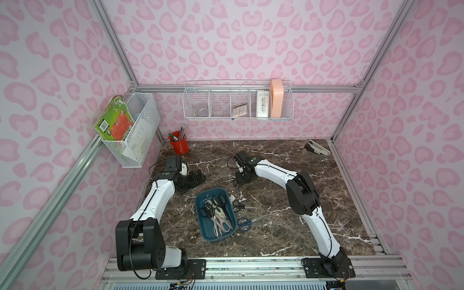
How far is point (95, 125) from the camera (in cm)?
63.7
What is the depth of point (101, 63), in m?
0.744
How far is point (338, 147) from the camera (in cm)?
125.0
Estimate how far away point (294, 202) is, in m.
0.608
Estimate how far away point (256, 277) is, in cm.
73.8
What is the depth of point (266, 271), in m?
0.752
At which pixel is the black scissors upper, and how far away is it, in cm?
(220, 200), 92.9 cm
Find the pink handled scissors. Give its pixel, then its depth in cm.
(225, 227), 85.7 cm
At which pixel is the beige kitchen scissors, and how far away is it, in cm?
(217, 209), 90.0 cm
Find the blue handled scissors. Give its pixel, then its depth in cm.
(243, 223), 86.6 cm
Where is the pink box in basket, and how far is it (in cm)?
(277, 86), 83.2 cm
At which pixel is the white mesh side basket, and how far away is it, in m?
(132, 151), 0.734 m
